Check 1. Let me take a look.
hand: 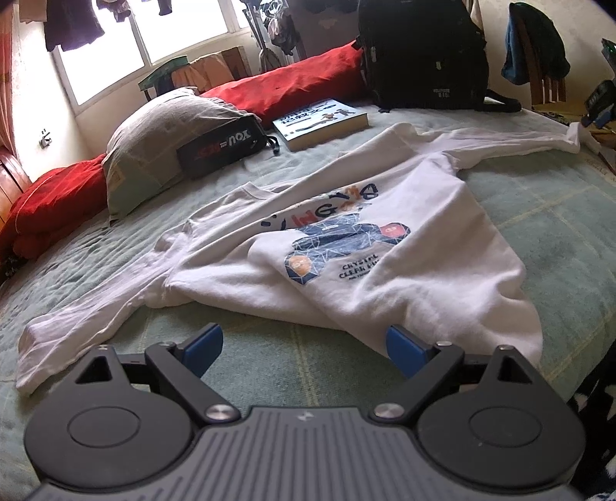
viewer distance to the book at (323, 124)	570 mm
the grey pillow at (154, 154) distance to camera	596 mm
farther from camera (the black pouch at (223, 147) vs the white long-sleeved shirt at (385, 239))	the black pouch
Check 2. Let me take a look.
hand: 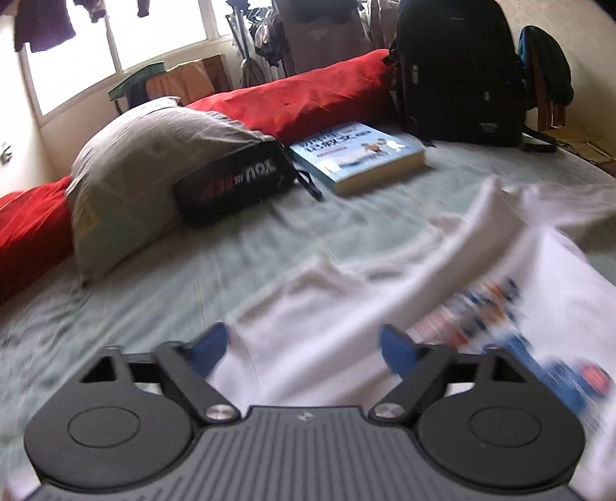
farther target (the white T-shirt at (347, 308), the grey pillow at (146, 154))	the grey pillow
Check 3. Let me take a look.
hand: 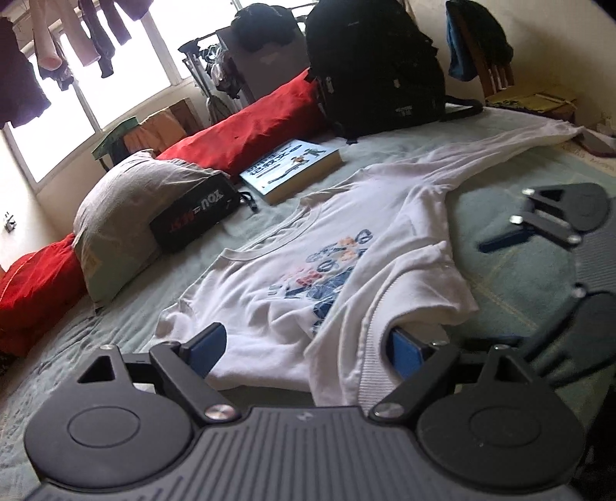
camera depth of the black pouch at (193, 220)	577 mm
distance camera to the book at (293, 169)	581 mm
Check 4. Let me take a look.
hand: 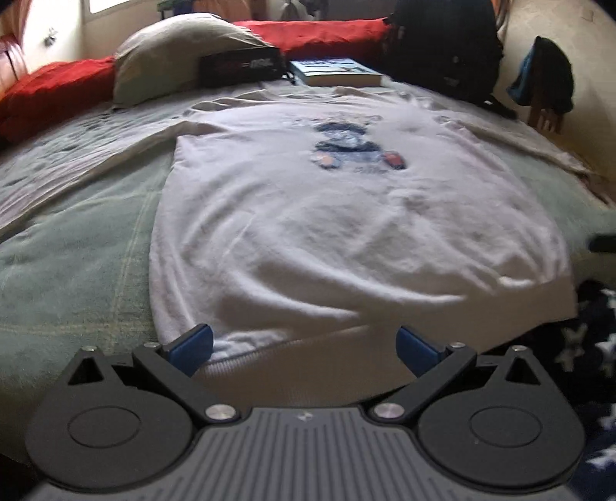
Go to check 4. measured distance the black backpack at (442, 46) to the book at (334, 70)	341 mm
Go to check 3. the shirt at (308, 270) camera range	336 mm
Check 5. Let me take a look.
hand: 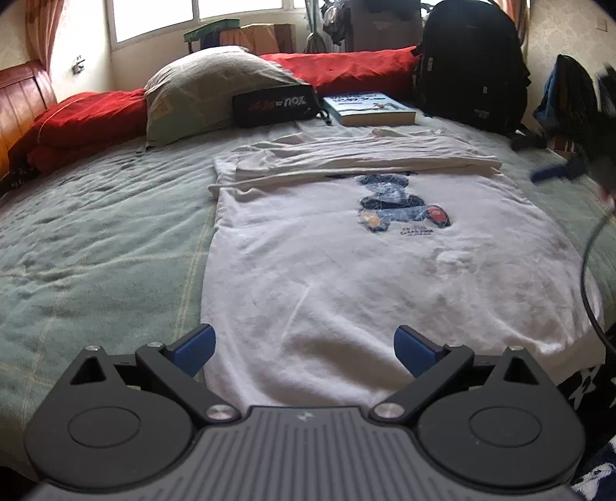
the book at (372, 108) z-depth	612 mm
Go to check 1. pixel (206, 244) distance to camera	343 mm
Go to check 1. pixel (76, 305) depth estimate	340 mm
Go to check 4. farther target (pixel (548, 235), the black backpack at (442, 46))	the black backpack at (442, 46)
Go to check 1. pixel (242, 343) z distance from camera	224 mm
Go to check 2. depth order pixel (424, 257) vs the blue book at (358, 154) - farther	the blue book at (358, 154)
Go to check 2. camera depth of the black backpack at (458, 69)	463 mm
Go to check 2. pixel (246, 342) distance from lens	247 mm
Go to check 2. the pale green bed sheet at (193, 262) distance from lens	376 mm
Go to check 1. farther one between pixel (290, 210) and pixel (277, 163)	pixel (277, 163)
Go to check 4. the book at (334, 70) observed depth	579 mm
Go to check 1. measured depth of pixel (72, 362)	245 mm
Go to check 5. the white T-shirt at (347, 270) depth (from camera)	231 mm
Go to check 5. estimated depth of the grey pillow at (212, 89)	597 mm
